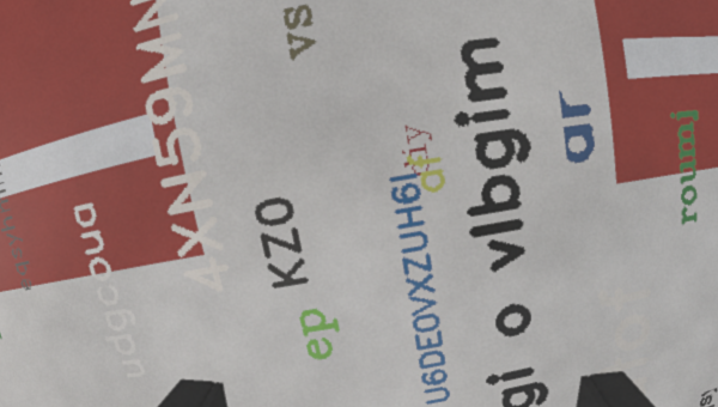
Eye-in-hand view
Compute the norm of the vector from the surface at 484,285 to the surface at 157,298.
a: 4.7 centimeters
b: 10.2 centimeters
b

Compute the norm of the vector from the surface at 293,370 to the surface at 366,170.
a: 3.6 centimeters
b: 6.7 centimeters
b

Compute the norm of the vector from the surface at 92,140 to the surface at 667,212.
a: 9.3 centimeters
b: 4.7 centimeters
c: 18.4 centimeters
c

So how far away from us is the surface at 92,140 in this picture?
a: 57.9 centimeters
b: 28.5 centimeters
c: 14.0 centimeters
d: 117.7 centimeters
c

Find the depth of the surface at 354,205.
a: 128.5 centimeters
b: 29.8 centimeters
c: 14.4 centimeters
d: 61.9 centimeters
c

